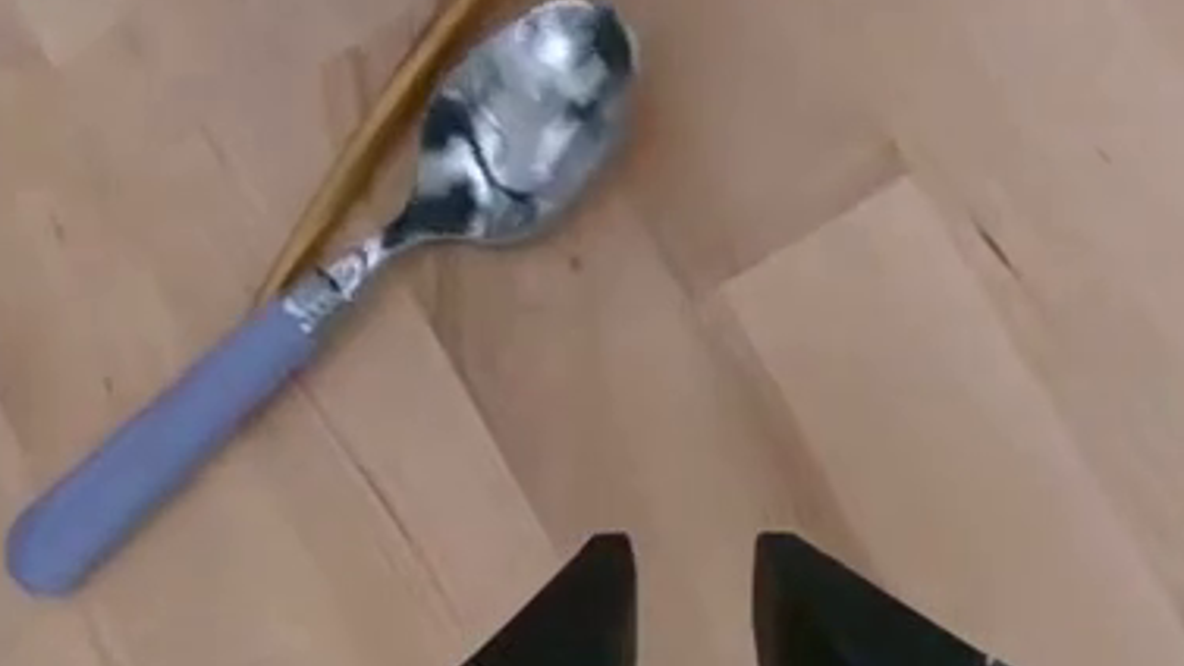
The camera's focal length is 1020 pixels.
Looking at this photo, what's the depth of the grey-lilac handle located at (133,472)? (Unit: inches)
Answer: 7.9
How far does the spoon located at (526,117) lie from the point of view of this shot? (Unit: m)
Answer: 0.180
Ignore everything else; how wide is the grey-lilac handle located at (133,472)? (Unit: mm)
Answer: 17
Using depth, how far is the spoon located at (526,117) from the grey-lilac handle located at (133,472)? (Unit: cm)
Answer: 10.5
